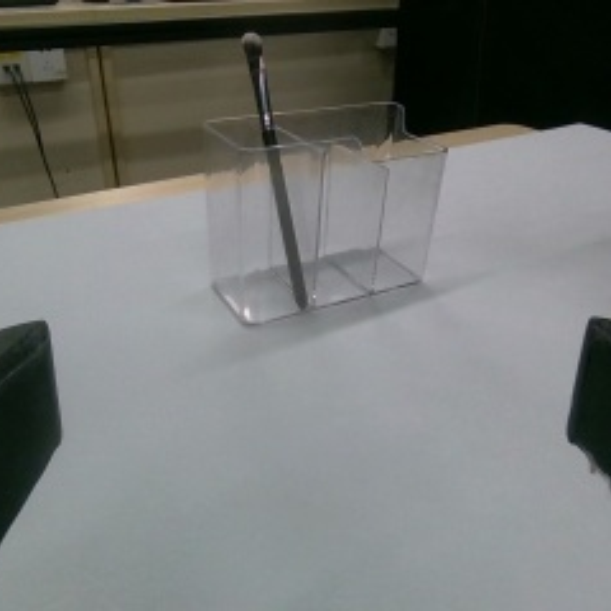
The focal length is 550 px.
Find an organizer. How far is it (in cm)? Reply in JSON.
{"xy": [327, 212], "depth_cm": 28.9}
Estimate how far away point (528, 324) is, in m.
0.312
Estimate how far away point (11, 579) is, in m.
0.184
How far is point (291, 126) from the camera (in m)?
0.324
